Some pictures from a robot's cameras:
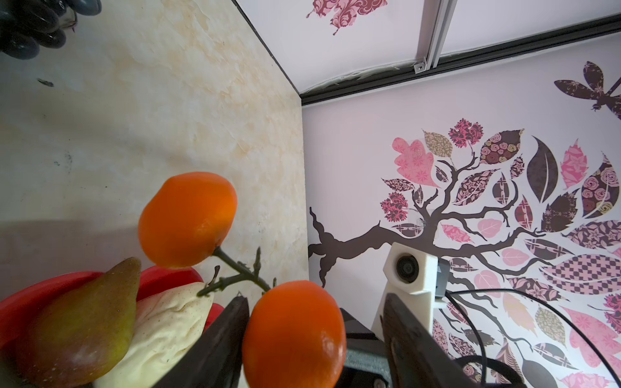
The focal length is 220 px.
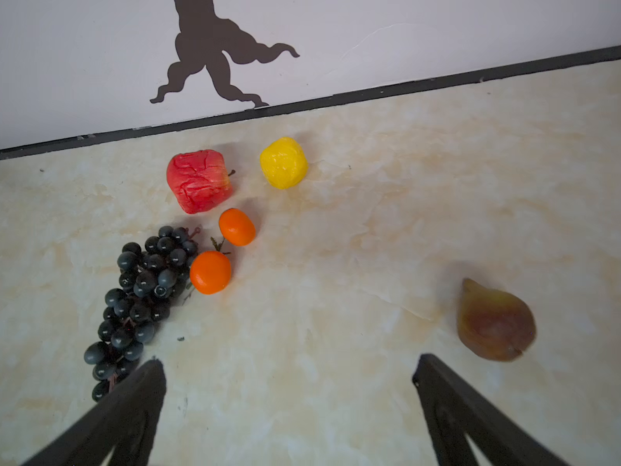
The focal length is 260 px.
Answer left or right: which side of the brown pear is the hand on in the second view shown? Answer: left
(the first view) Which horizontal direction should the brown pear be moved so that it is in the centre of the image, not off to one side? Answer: right
